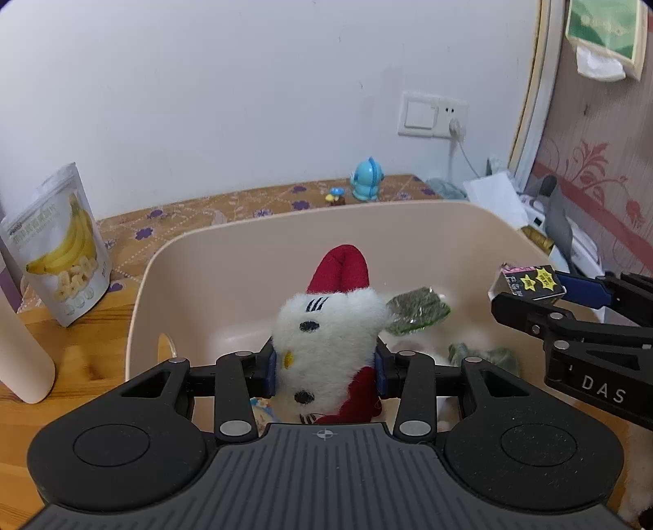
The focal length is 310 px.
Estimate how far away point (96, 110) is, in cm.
30.7
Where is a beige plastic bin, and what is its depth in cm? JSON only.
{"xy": [214, 289], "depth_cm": 23.0}
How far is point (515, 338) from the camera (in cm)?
23.5
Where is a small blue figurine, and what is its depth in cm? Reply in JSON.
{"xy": [366, 179], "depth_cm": 45.8}
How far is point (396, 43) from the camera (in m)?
0.404
